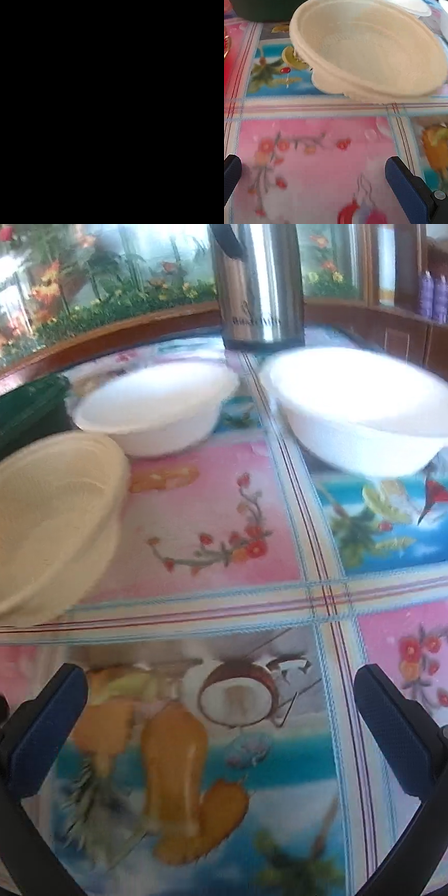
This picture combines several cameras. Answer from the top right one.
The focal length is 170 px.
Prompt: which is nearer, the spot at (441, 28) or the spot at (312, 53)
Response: the spot at (312, 53)

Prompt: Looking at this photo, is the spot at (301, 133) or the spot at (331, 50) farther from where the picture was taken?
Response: the spot at (331, 50)

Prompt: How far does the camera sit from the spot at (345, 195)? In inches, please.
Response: 4.3 inches

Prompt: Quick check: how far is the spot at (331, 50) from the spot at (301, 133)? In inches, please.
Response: 3.6 inches

